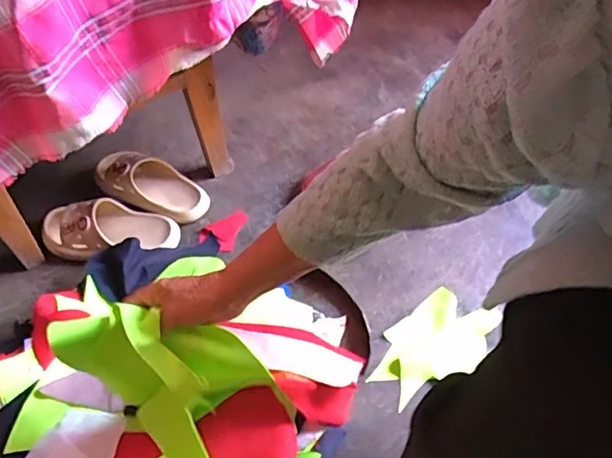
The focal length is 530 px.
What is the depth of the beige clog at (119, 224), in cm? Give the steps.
Opposite edges: (43, 242), (177, 223)
Real span: about 22.5 cm
Apparent span = sqrt((177 - 43)^2 + (242 - 223)^2) = 135 px
Depth = focal length * real span / apparent span = 530 * 22.5 / 135 = 88.3 cm
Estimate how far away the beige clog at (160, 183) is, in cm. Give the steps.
Opposite edges: (97, 164), (209, 208)
Real span: about 21.5 cm
Apparent span = sqrt((209 - 97)^2 + (208 - 164)^2) = 120 px
Depth = focal length * real span / apparent span = 530 * 21.5 / 120 = 95.0 cm
